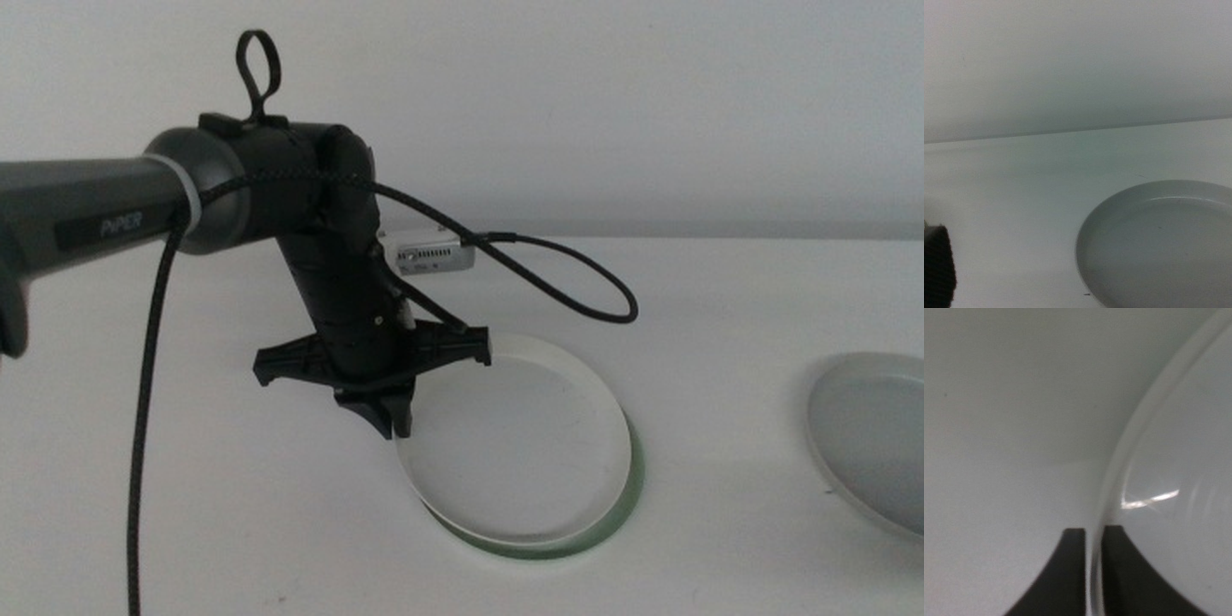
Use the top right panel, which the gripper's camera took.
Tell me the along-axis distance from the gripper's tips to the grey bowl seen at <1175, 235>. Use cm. 22.6cm or so.
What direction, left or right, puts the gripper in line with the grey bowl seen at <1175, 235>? The answer is right.
